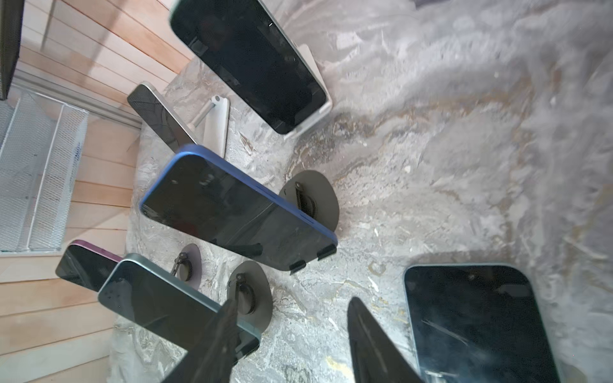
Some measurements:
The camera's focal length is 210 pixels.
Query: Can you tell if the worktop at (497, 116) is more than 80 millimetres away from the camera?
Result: Yes
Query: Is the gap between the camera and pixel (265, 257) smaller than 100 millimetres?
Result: No
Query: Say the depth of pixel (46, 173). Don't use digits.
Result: Four hundred eighty millimetres
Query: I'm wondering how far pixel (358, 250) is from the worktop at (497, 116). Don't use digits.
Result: One hundred forty-four millimetres
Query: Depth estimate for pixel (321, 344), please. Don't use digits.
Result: Two hundred seven millimetres
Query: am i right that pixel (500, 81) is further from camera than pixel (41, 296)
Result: No
